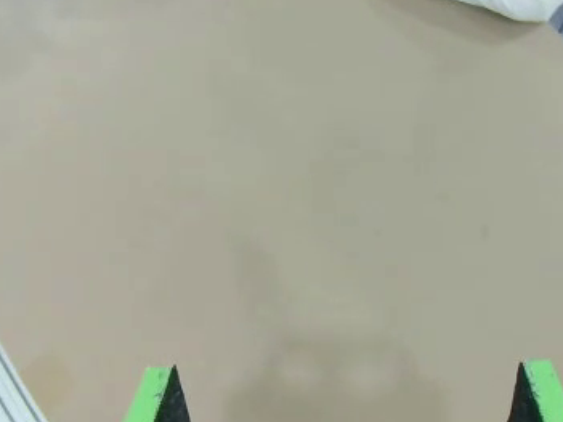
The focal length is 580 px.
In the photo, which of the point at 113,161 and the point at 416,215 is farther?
the point at 113,161

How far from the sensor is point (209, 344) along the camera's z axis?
456mm

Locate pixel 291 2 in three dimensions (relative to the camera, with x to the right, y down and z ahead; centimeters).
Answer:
(0.6, -20.1, 54.1)

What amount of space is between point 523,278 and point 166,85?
14.13 inches

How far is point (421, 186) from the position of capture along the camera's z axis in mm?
480

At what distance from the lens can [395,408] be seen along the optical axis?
1.416 ft

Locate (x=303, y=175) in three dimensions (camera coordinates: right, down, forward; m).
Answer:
(0.019, -0.030, 0.490)

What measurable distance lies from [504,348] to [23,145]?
0.467 metres

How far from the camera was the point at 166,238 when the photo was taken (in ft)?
1.582

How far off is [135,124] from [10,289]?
0.610 ft

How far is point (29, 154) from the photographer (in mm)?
513

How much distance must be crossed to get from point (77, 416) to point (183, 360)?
106 millimetres

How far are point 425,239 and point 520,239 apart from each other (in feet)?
0.272

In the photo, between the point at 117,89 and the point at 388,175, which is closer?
the point at 388,175

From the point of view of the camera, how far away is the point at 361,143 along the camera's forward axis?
49.5cm

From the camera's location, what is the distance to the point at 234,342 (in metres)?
0.455

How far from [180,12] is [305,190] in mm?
223

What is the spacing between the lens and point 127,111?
518 millimetres

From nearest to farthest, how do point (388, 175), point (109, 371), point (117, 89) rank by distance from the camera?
1. point (109, 371)
2. point (388, 175)
3. point (117, 89)

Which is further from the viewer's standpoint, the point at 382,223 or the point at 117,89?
the point at 117,89

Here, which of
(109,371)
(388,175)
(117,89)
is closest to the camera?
(109,371)

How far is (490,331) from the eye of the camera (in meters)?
0.443

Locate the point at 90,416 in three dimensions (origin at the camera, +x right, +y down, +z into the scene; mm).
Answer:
(-161, 167, 445)
